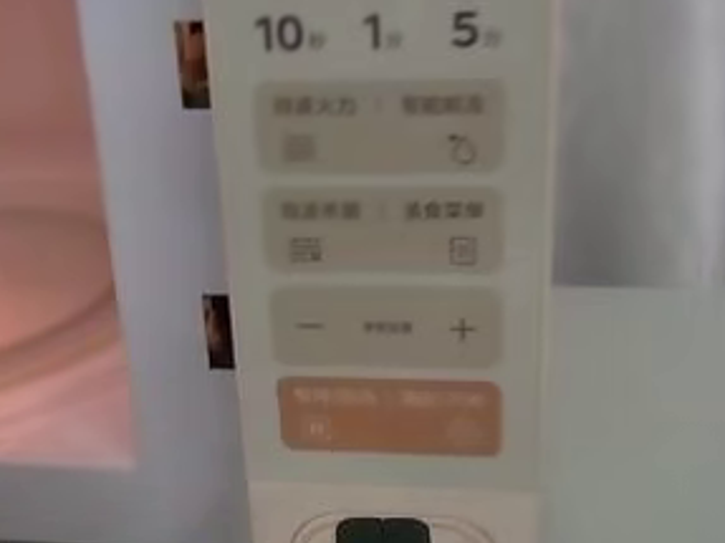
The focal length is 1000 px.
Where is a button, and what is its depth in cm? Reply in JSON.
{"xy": [324, 327], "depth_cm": 25.4}
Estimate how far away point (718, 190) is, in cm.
57.6
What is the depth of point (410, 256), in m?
0.244
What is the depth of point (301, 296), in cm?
25.2
